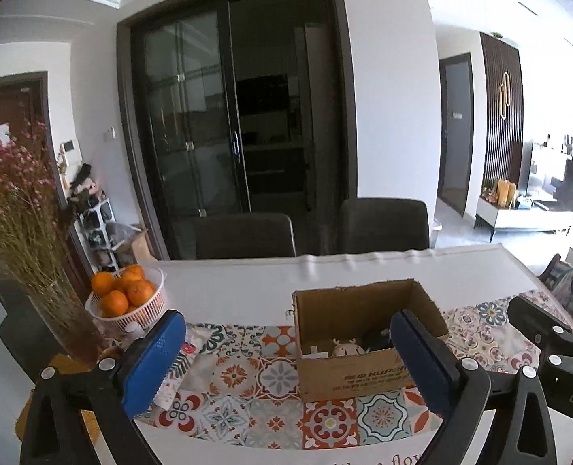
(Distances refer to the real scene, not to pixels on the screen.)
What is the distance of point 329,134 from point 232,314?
4.590ft

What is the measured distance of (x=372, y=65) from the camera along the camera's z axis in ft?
3.86

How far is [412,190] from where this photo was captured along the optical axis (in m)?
1.52

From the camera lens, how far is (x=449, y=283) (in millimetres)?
604

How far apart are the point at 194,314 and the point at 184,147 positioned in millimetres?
1372

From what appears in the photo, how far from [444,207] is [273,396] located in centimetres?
349.5

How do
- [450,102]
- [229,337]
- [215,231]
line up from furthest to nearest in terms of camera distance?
[450,102]
[215,231]
[229,337]

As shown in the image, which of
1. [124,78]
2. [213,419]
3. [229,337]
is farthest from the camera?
[124,78]

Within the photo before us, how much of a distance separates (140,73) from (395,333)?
204.1 centimetres

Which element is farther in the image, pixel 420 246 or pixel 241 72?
pixel 241 72

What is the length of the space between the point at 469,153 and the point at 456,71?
1254 mm

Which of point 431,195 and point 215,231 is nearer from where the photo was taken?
point 215,231

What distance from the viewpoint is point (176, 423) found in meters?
0.32

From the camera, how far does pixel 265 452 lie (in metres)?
0.28

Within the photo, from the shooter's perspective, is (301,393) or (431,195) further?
(431,195)

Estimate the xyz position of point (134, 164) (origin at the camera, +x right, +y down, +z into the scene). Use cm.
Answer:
(-110.1, -50.0, 152.3)

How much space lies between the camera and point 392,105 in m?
1.28

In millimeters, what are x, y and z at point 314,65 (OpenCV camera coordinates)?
(188, -1128, 1397)

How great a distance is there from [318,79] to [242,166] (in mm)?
797

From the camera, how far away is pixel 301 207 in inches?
110.49

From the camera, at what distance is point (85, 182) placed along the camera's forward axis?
4.844 ft

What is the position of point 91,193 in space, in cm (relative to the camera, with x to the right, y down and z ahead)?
(-151.2, -32.1, 148.4)

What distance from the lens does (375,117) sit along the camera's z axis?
1323mm
